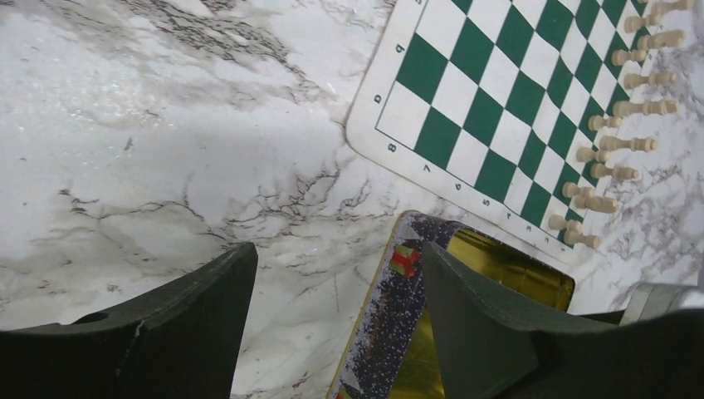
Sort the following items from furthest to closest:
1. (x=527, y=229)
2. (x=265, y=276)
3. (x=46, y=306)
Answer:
1. (x=527, y=229)
2. (x=265, y=276)
3. (x=46, y=306)

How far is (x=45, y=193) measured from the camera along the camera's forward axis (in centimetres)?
16.6

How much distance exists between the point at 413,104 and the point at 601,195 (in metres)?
0.29

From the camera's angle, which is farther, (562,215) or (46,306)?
(562,215)

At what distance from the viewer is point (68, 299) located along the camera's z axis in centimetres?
17.8

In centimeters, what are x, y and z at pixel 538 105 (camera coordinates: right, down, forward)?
(16.8, -9.0, 32.7)

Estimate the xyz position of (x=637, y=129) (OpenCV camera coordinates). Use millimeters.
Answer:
(339, -89, 428)

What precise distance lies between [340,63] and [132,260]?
6.51 inches

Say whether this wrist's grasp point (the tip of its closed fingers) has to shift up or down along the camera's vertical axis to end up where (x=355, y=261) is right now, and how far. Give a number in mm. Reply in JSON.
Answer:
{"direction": "down", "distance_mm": 23}

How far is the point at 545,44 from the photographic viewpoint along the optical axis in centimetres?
31.8

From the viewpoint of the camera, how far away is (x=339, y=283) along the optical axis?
0.839ft

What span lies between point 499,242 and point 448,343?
0.577ft

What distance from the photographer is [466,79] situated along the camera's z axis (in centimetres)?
28.1

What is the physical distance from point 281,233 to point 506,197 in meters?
0.21

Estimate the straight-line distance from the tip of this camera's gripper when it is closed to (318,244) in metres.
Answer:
0.10

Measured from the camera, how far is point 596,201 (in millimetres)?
370

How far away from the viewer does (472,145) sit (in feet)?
0.97

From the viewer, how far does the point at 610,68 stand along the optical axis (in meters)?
0.38

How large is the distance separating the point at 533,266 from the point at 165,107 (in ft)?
1.01

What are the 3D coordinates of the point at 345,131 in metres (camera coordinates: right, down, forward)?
(-0.006, -0.047, 0.236)

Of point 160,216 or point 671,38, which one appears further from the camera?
point 671,38

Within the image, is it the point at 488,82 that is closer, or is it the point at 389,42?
the point at 389,42

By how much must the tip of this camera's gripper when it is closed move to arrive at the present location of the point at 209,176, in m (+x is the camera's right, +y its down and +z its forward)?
(-0.074, -0.034, 0.051)

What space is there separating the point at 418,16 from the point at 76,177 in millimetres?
227

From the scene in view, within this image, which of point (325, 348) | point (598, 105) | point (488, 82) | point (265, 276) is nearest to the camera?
point (265, 276)

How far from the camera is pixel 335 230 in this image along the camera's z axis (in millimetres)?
246

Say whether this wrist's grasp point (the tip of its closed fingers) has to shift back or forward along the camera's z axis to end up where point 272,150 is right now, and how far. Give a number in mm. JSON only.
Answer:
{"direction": "forward", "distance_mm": 66}
